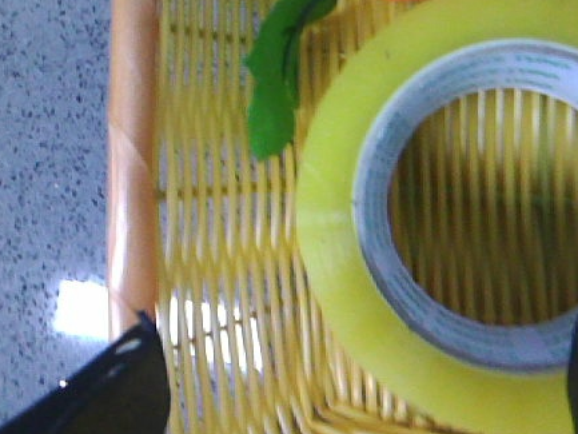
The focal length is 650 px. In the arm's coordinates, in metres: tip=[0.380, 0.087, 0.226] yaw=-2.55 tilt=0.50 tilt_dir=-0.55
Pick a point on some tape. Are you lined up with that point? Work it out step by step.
Tape: at (575, 46)
Where the gripper would land: (407, 330)
Error right in the picture ≈ 0.045 m
Error up in the picture ≈ 0.071 m
Picture right, in the arm's axes = (cos(yaw), sin(yaw)) = (cos(-2.55), sin(-2.55)) = (-0.830, -0.558)
Picture up, in the arm's axes = (-sin(yaw), cos(yaw)) = (0.558, -0.830)
Move = error right * picture right + error up * picture up = 0.045 * (-0.830, -0.558) + 0.071 * (0.558, -0.830) = (0.002, -0.084) m
Target = tip + move = (0.380, 0.087) + (0.002, -0.084) = (0.382, 0.003) m
Distance to move = sqrt(0.002^2 + (-0.084)^2) = 0.084 m
Lined up (within 0.02 m)? 0.084 >= 0.02, so no
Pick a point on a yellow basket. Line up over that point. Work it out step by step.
Yellow basket: at (284, 433)
Where the gripper would land: (407, 330)
Error right in the picture ≈ -0.043 m
Error up in the picture ≈ -0.034 m
Picture right, in the arm's axes = (cos(yaw), sin(yaw)) = (cos(-2.55), sin(-2.55)) = (-0.830, -0.558)
Picture up, in the arm's axes = (-sin(yaw), cos(yaw)) = (0.558, -0.830)
Move = error right * picture right + error up * picture up = -0.043 * (-0.830, -0.558) + (-0.034) * (0.558, -0.830) = (0.017, 0.052) m
Target = tip + move = (0.380, 0.087) + (0.017, 0.052) = (0.397, 0.139) m
Distance to move = sqrt(0.017^2 + 0.052^2) = 0.055 m
Lined up to begin with (within 0.02 m)? 0.055 >= 0.02, so no
